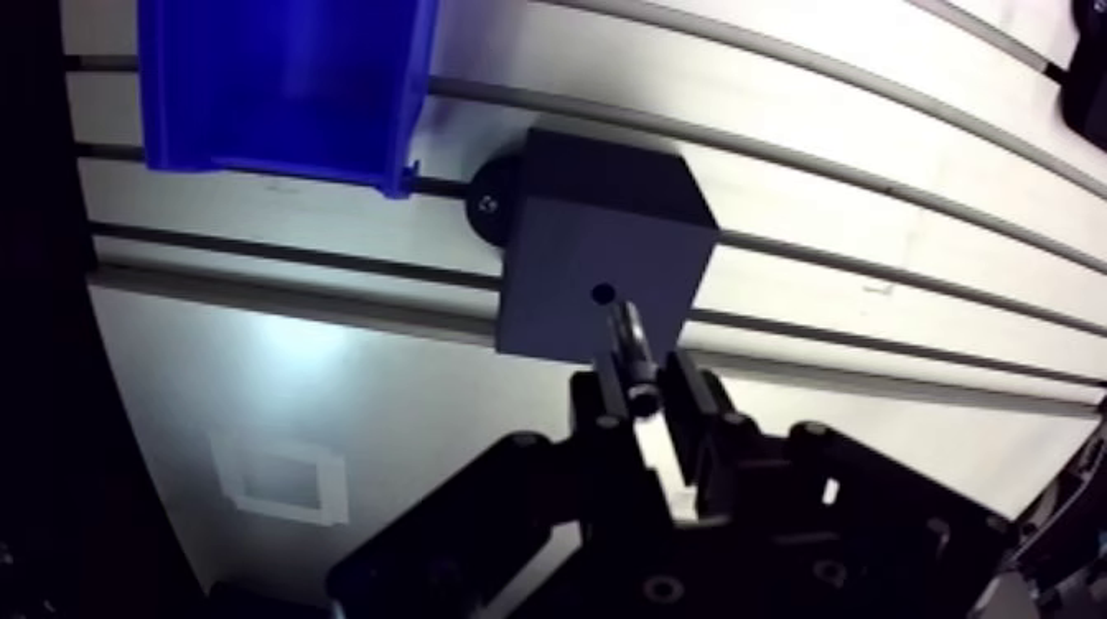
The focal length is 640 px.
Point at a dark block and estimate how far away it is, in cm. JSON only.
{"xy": [616, 229], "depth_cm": 22.9}
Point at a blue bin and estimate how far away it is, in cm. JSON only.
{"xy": [285, 78], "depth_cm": 25.7}
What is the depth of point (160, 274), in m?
0.320
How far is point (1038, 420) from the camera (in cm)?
38.7
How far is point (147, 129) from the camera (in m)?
0.196
